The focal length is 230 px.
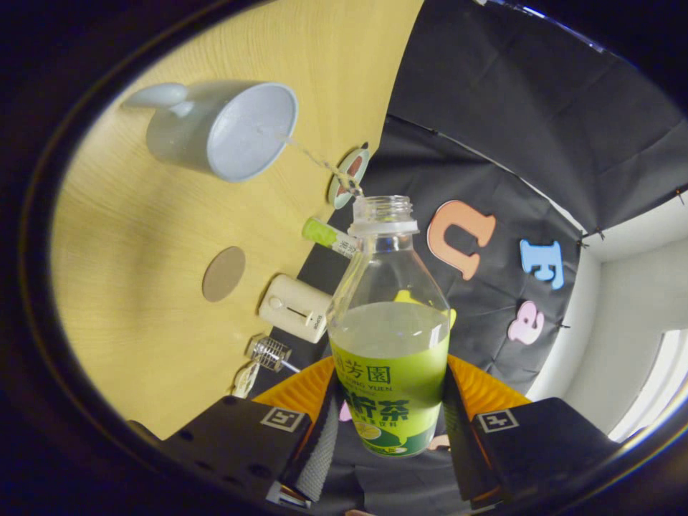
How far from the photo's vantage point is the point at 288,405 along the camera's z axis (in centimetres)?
8.0

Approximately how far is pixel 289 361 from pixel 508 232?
3.585ft

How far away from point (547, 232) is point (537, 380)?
1003mm

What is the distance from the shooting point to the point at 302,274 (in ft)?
2.547

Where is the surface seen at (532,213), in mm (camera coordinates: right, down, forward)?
(891, -264, 818)

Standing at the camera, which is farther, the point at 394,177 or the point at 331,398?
the point at 394,177

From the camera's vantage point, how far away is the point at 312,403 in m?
0.084

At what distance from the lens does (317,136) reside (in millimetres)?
387

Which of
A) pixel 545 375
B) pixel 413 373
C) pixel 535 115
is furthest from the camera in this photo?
pixel 545 375

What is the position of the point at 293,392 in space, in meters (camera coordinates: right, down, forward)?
(-0.029, 0.074, 0.093)

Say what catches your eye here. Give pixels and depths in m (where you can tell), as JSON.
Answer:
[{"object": "wooden table", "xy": [145, 251]}, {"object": "green-capped tube", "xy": [328, 236], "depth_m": 0.527}, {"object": "black cloth wall", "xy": [540, 129], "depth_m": 0.481}, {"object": "metal spring", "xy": [267, 353], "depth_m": 0.550}, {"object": "clear bottle", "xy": [389, 315]}, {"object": "small round patterned disc", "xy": [350, 172]}]

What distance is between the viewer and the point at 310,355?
76.1cm

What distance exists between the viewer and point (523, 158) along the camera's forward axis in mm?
666

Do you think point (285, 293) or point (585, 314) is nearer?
point (285, 293)

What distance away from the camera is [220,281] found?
0.326 m

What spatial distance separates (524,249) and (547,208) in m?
0.336

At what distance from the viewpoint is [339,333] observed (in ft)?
0.321

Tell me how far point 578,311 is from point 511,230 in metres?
0.905
